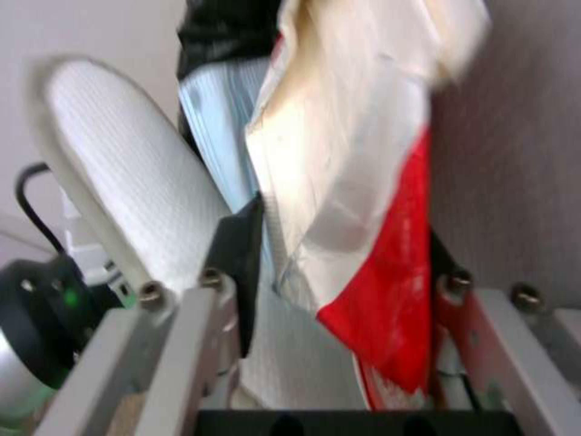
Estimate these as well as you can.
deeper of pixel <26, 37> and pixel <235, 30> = Pixel <26, 37>.
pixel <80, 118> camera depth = 0.14 metres.
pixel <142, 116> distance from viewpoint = 0.16 metres.
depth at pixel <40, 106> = 0.14 metres.
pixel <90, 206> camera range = 0.13 metres.
